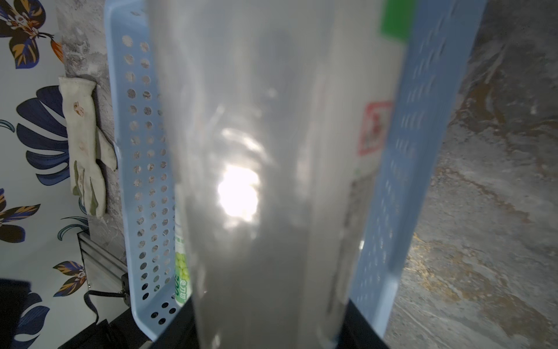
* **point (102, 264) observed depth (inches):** 17.8
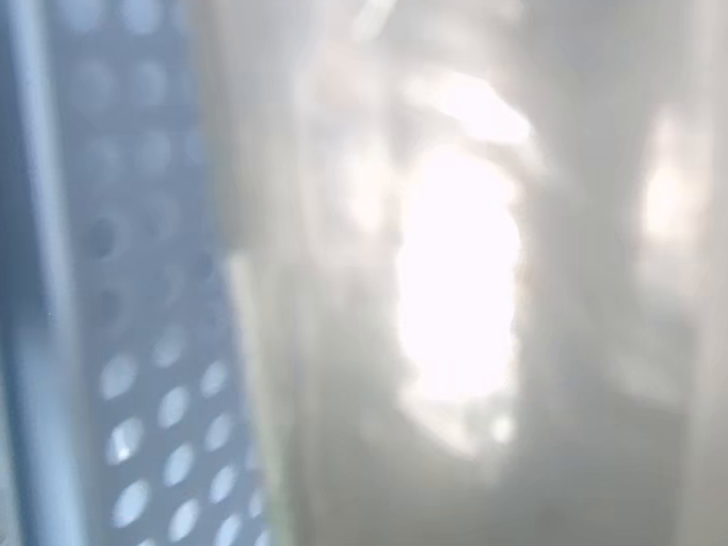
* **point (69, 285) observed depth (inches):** 6.3
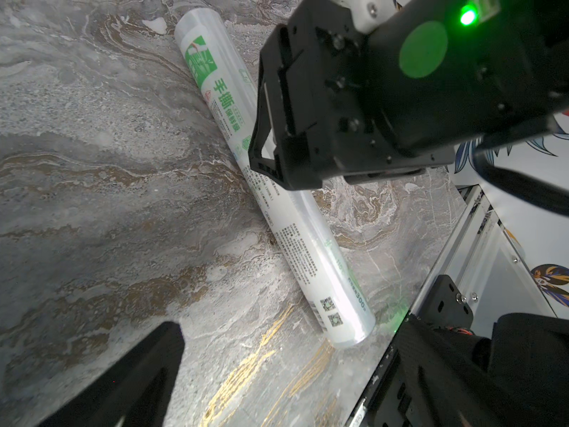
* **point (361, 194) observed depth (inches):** 11.5
